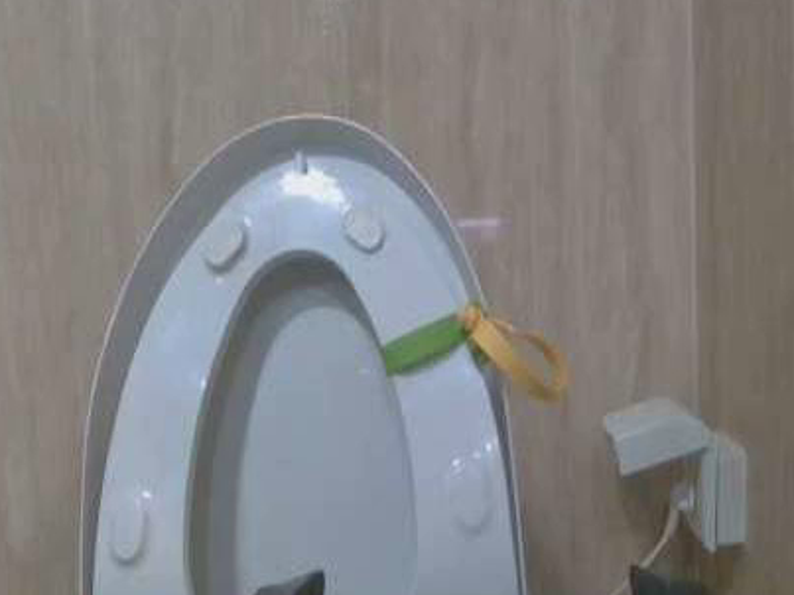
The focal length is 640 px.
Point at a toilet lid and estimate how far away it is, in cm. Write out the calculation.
Location: (259, 454)
Endpoints: (84, 473), (507, 428)
Apparent size = √((507 − 84)² + (473 − 428)²) = 425 px
Physical size ≈ 37.2 cm
Depth = focal length × physical size / apparent size = 640 × 37.2 / 425 = 56.0 cm
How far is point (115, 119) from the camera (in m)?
0.856
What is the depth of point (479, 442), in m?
0.552
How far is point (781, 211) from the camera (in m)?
0.665
